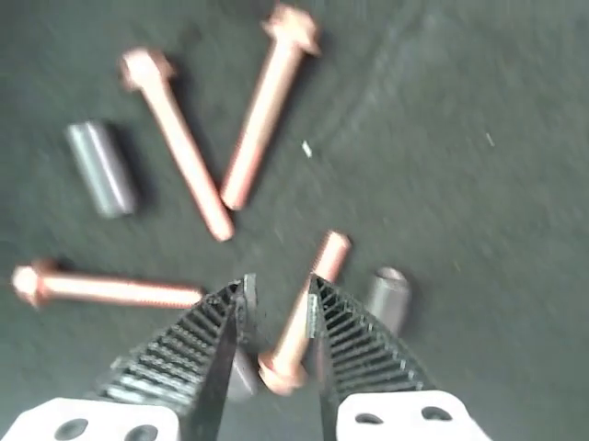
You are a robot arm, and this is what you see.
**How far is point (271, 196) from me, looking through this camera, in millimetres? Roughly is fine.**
154 mm

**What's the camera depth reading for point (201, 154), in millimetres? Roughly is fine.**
149 mm

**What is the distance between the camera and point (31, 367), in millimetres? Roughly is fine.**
188 mm

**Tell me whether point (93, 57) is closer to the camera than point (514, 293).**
yes

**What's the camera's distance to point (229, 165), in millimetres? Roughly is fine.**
151 mm

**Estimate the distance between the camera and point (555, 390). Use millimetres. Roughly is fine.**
183 mm

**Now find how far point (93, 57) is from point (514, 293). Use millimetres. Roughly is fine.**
177 mm

